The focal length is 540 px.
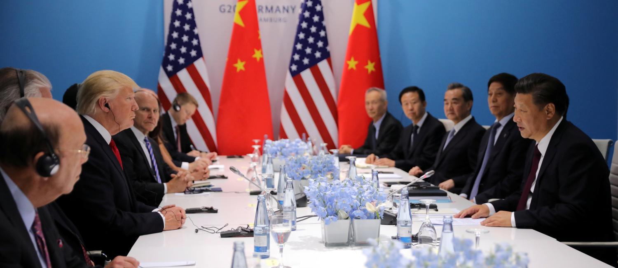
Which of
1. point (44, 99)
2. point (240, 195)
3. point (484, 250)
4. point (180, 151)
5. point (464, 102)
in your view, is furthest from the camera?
point (180, 151)

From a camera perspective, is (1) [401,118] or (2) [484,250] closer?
(2) [484,250]

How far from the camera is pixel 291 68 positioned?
24.0ft

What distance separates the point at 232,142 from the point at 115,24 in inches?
85.7

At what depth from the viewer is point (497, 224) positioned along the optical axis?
263 cm

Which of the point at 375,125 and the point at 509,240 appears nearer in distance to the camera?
the point at 509,240

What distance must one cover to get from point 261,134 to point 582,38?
4356 mm

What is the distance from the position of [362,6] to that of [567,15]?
2.67 metres

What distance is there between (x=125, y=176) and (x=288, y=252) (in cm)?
117

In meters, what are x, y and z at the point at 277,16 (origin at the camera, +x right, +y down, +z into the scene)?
(-0.43, -1.63, 7.56)

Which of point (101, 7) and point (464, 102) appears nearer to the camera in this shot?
point (464, 102)

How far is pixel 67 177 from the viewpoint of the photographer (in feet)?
5.03

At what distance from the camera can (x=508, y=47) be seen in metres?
7.21

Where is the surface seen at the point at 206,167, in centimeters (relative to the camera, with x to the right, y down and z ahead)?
(-82, 27, 436)

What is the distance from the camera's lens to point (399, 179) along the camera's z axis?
4457mm

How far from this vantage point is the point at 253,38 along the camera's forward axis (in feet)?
23.3

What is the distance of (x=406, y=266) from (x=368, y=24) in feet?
20.6

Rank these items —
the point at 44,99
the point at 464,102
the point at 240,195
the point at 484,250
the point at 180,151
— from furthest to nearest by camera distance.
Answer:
the point at 180,151 → the point at 464,102 → the point at 240,195 → the point at 484,250 → the point at 44,99

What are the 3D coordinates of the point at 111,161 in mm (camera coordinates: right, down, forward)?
(-979, 138, 2693)

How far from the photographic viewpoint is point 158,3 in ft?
23.7

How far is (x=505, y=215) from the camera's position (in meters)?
2.64

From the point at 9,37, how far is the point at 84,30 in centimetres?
91

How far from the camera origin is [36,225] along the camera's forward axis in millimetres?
1584
